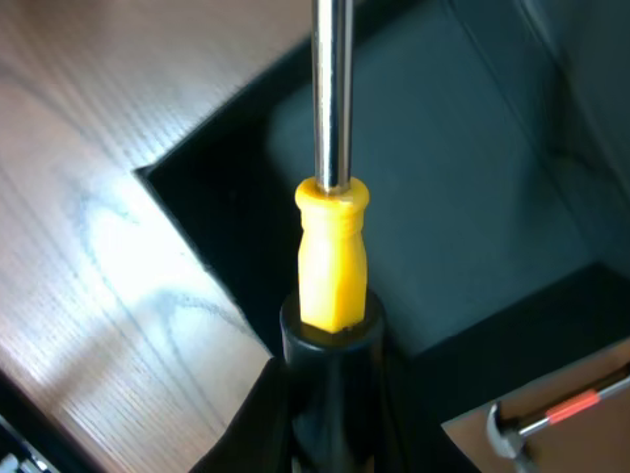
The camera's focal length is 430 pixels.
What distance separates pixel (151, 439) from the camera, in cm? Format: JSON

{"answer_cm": 35.0}

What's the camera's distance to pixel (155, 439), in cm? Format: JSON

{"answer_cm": 35.0}

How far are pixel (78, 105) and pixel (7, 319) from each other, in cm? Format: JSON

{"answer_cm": 18.1}

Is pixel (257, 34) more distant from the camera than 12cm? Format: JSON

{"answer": true}

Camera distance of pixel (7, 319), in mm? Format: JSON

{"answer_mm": 336}

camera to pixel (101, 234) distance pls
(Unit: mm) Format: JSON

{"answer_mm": 305}

